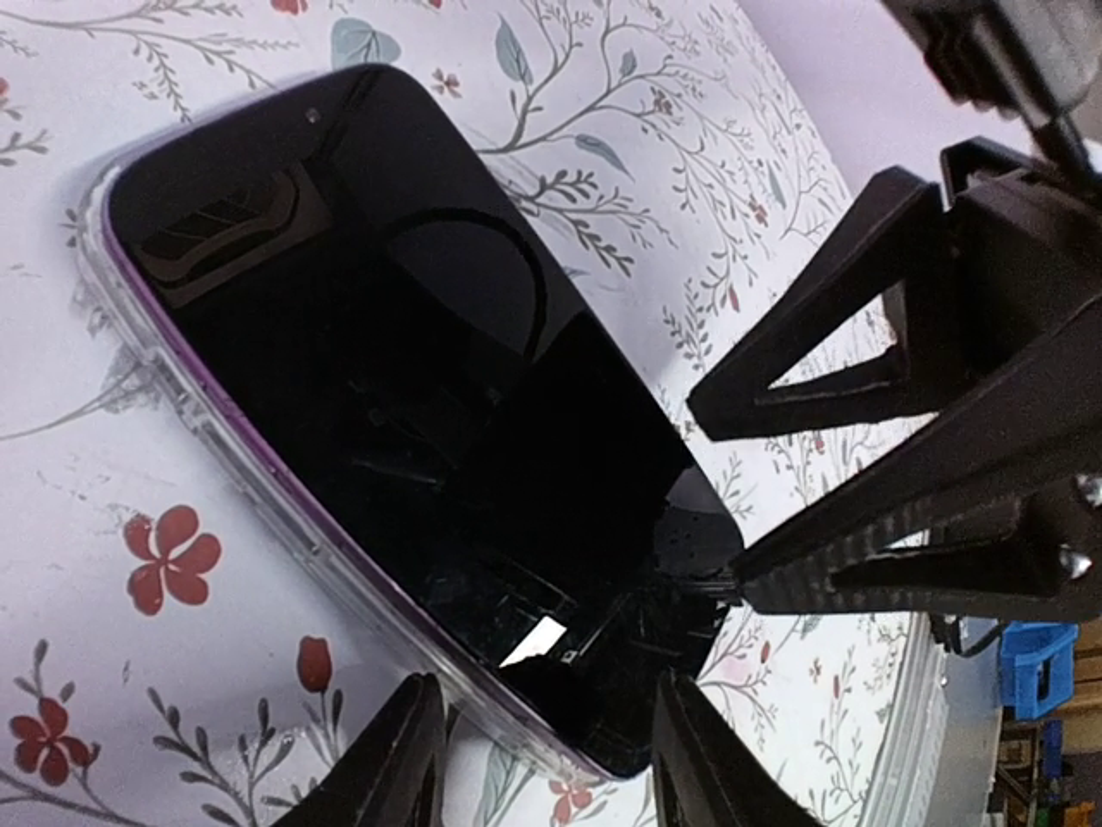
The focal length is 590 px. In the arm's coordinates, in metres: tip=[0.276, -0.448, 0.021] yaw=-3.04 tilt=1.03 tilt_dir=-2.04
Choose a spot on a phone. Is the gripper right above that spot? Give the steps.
Phone: pixel (338, 297)
Where the gripper would land: (536, 700)
Offset right in the image ≈ -0.045 m
Offset up in the image ≈ 0.063 m
Image right, in the arm's axes = (cos(yaw), sin(yaw)) = (cos(-3.04), sin(-3.04)) = (-0.995, -0.101)
Image up, in the arm's axes = (-sin(yaw), cos(yaw)) = (0.101, -0.995)
Move = offset right × image right + offset up × image up = -0.045 × (-0.995, -0.101) + 0.063 × (0.101, -0.995) = (0.051, -0.058) m
New position = tip + move = (0.276, -0.448) + (0.051, -0.058) = (0.327, -0.506) m
Length of the move = √(0.051² + (-0.058)²) = 0.077 m
Lined up (within 0.02 m)? 0.077 ≥ 0.02, so no
